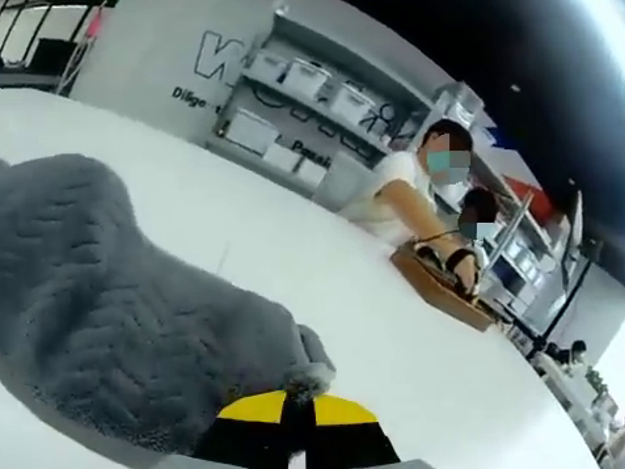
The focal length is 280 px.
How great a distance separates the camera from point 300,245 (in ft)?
1.598

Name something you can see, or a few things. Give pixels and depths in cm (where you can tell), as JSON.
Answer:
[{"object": "grey towel", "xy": [76, 294]}, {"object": "flat brown tray", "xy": [440, 287], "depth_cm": 62.7}]

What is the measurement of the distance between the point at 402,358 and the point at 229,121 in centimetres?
225.8

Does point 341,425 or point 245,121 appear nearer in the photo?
point 341,425

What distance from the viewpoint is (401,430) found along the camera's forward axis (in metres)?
0.186

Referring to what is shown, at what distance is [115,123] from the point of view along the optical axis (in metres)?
0.639

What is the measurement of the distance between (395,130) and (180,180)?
260.0cm

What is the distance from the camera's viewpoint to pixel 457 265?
2.268 ft

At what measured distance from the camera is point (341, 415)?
8.3 cm

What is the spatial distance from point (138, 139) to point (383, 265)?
727mm

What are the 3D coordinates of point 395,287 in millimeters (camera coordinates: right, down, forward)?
(184, 114, 587)

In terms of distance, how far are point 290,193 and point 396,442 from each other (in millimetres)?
864

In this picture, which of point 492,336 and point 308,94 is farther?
point 308,94

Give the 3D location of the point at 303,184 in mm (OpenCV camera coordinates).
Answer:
(-69, -403, 2189)

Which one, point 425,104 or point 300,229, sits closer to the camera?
point 300,229

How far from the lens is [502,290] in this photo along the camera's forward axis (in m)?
3.006

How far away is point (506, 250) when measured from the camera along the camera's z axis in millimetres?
2655

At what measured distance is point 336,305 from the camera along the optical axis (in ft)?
1.123
